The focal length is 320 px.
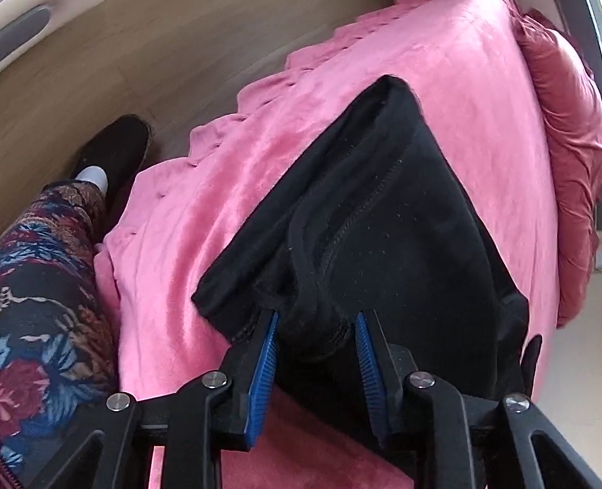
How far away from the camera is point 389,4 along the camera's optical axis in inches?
38.90

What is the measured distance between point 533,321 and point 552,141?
2.168ft

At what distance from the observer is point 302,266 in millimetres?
121

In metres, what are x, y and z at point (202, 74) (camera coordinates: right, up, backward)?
(-0.202, 0.338, -0.565)

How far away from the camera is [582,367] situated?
4.899 feet

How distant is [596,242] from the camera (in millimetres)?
1482

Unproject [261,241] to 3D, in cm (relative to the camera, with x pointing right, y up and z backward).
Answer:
(-1.6, 0.1, -13.5)

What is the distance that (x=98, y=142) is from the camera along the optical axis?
16.33 inches

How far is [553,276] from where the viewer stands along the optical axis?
964mm

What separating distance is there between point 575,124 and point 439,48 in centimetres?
93.3

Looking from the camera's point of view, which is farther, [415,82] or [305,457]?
[415,82]

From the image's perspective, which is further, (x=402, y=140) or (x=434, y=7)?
(x=434, y=7)

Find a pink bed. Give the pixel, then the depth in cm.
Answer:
(431, 59), 27.8 cm

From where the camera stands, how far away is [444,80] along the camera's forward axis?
0.283 meters

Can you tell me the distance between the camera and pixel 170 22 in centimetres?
50.2

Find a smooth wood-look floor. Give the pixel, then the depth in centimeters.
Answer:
(179, 22), 51.4 centimeters

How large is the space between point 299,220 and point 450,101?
256 mm

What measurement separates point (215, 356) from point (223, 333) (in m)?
0.017

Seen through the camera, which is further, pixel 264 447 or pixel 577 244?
pixel 577 244
